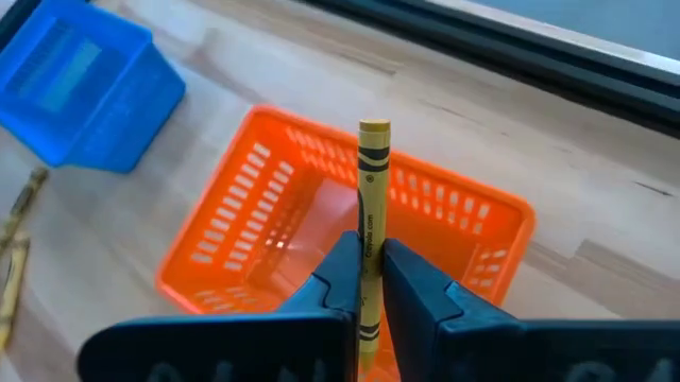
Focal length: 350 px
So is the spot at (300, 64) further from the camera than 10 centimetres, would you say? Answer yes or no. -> yes
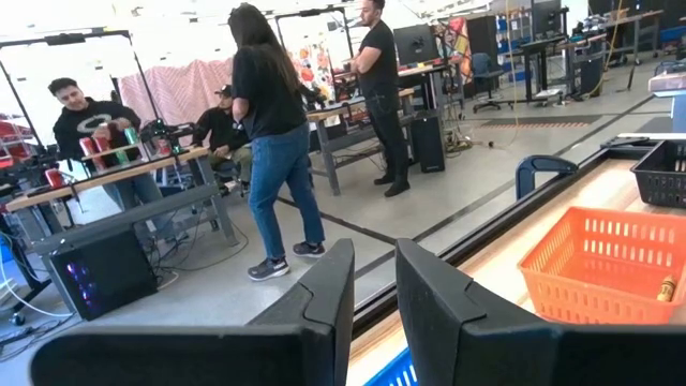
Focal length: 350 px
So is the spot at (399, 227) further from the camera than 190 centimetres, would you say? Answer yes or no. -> yes
